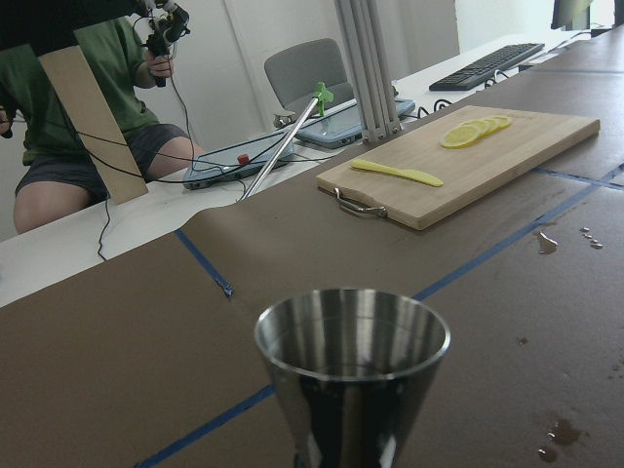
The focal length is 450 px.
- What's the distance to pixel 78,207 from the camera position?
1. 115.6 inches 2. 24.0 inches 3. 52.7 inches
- 3.
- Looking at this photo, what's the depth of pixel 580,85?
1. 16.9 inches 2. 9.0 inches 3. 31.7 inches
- 3.
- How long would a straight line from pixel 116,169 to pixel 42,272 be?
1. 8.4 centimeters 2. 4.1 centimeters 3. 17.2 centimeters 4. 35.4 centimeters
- 4.
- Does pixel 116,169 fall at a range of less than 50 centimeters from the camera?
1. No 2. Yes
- 1.
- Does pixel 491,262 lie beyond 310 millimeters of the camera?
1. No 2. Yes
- 2.
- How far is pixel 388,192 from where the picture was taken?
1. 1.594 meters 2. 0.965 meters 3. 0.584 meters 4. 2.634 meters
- 3.
